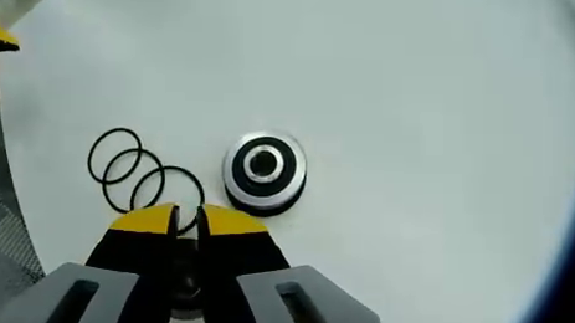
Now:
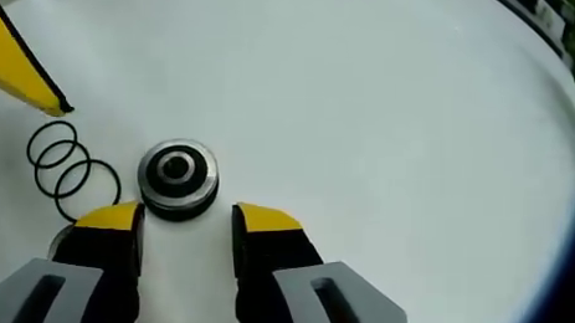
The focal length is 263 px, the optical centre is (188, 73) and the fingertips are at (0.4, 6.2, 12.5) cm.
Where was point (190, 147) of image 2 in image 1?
[274, 137]
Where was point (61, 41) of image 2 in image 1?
[93, 41]
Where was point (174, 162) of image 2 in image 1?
[260, 157]
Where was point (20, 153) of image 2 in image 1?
[82, 170]
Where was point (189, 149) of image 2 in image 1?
[273, 141]
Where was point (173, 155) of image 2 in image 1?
[258, 150]
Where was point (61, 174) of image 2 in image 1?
[133, 188]
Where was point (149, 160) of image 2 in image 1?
[233, 159]
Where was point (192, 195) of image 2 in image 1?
[284, 191]
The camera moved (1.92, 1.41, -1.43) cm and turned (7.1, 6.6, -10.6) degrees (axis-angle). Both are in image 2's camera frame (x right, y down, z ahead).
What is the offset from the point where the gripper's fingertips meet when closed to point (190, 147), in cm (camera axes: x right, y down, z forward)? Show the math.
Match in image 1: (274, 137)
Lens distortion: too large to triangulate
Estimated depth: about 13.8 cm
Right of the camera = (x - centre x) * depth / focal length = (190 - 188) * 13.8 / 263 = 0.1 cm
Down from the camera = (y - centre y) * depth / focal length = (147 - 73) * 13.8 / 263 = 3.9 cm
Offset = (right, down, depth) - fingertips = (0.1, 3.9, 13.8) - (0.4, 6.2, 12.5) = (-0.3, -2.3, 1.3) cm
Between the fingers? no
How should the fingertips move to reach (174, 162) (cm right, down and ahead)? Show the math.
Match in image 1: (260, 157)
Lens distortion: small
Corrected for the turn = (260, 157) rotated by (-7.1, -6.6, 10.6) degrees = (211, 202)
Disparity in y = 202 - 162 = 40 px
Pixels from centre = 202 - 73 = 129 px
Depth = (focal length * move down - pixels from centre * move ahead) / disparity = (263 * 1.41 - 129 * (-1.43)) / 40 = (370.83 - (-184.47)) / 40 = 555.3 / 40 = 13.9 cm
Right of the camera: about -0.8 cm
Down from the camera: about 4.9 cm
Offset = (right, down, depth) - fingertips = (-0.8, 4.9, 13.9) - (0.4, 6.2, 12.5) = (-1.2, -1.3, 1.4) cm
Between the fingers? maybe
